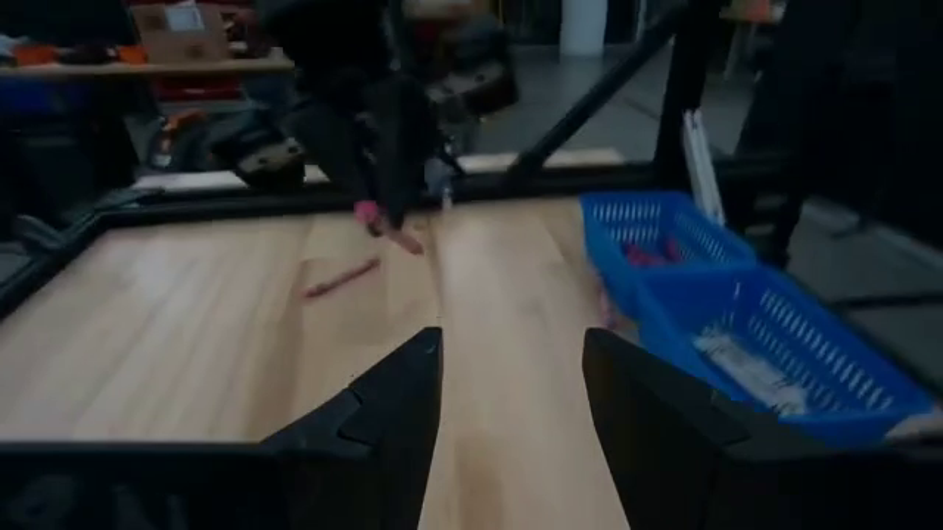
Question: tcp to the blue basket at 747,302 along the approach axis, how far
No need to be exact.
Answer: The blue basket at 747,302: 0.25 m.

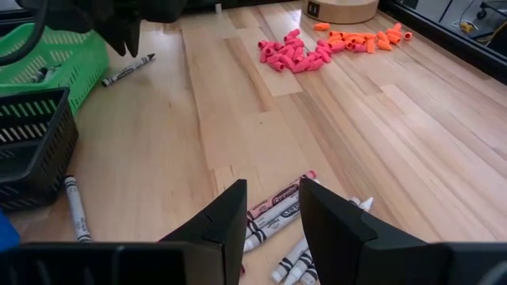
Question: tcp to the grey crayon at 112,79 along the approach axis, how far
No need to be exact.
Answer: The grey crayon at 112,79: 0.26 m.

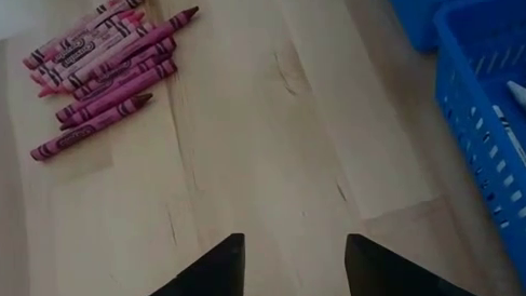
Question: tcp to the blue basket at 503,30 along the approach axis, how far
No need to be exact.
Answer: The blue basket at 503,30: 0.09 m.

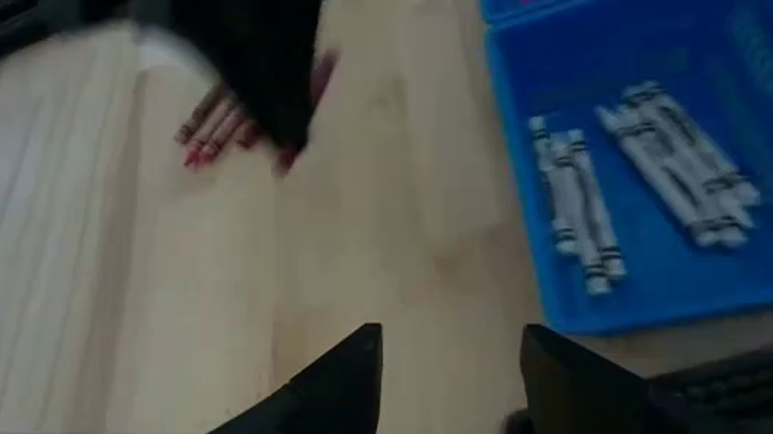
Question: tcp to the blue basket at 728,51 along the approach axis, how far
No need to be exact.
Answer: The blue basket at 728,51: 0.13 m.

